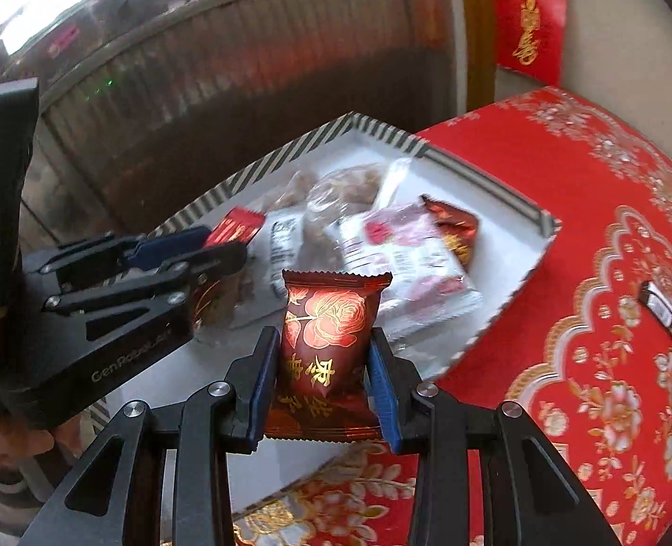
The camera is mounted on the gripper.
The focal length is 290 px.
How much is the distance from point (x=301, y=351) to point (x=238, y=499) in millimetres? around 113 millimetres
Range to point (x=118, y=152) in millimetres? around 280 millimetres
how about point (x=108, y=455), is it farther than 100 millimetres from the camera no
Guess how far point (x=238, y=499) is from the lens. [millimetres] around 123 millimetres
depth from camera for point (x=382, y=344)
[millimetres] around 105 millimetres
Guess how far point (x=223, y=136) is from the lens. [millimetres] around 361 millimetres
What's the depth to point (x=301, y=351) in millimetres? around 104 millimetres
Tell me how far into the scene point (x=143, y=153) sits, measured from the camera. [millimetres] around 305 millimetres
